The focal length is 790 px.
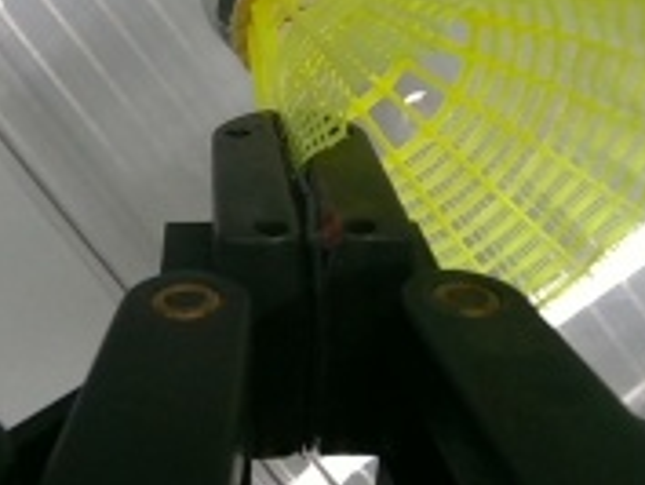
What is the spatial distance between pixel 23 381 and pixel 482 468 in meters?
0.154

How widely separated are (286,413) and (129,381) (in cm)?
2.8

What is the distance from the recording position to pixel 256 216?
0.307ft

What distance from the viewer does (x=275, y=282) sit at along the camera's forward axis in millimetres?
88

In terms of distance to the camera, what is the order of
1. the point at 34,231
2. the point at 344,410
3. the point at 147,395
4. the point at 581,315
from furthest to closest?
1. the point at 581,315
2. the point at 34,231
3. the point at 344,410
4. the point at 147,395

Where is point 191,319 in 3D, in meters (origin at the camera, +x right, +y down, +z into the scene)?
(-0.013, 0.007, 0.076)

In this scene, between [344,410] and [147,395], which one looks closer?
[147,395]

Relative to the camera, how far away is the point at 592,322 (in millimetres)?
212

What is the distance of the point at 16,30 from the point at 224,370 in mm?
148

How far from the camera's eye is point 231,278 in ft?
0.286

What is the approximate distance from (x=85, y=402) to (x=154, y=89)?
139mm

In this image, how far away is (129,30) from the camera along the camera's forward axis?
0.622 ft

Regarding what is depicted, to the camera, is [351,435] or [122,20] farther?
[122,20]

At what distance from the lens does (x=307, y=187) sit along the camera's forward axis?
10.5 cm

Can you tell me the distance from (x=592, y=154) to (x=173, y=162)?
9.8 cm

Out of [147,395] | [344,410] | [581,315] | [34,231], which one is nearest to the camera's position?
[147,395]

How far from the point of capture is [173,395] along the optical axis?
6.6 cm

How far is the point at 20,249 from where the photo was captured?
18.9 cm

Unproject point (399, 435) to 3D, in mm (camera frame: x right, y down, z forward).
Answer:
(8, 21, 88)

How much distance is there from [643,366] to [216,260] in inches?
6.34

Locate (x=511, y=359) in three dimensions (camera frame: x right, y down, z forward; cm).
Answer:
(1.7, 1.1, 7.4)

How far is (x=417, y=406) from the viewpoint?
0.081 metres
